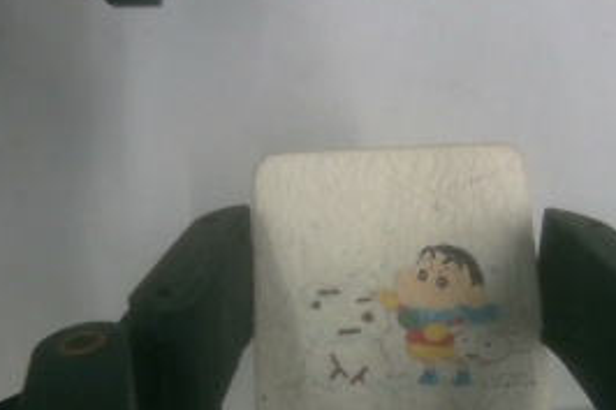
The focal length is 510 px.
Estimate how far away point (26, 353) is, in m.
0.137
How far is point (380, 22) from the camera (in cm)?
18.8
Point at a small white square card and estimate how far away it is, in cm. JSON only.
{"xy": [401, 353], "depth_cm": 8.9}
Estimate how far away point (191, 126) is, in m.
0.161
